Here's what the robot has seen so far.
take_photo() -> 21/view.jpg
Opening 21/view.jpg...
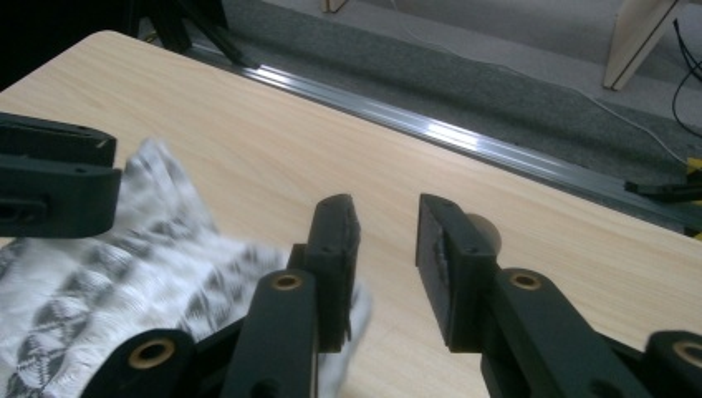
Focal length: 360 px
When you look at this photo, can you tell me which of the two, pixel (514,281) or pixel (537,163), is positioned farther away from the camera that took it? Pixel (537,163).
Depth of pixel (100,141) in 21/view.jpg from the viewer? Approx. 13.5 cm.
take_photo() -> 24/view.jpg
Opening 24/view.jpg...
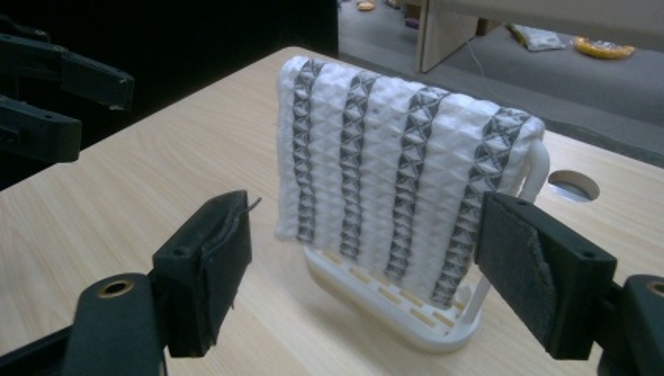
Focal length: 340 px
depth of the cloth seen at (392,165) Approx. 18.0 cm.
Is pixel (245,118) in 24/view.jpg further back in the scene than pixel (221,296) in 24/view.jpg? Yes.
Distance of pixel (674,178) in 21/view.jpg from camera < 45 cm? No.
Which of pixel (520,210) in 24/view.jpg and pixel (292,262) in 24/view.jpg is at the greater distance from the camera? Pixel (292,262) in 24/view.jpg.
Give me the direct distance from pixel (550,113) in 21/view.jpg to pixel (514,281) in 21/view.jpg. Approx. 136.6 cm.
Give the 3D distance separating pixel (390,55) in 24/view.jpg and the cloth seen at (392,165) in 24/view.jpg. Approx. 190.6 cm.
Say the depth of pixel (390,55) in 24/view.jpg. Approx. 191.3 cm.
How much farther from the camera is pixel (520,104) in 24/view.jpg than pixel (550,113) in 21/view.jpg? 28.1 cm.
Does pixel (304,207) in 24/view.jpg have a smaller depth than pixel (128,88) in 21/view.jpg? Yes.
